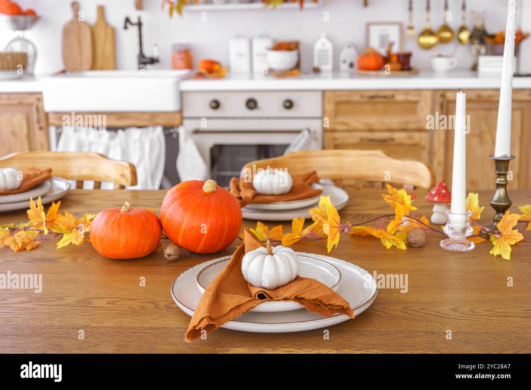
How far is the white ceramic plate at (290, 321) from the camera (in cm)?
74.0
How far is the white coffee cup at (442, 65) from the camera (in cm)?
308.8
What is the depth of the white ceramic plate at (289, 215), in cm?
116.6
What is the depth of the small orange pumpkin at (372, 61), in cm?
302.9
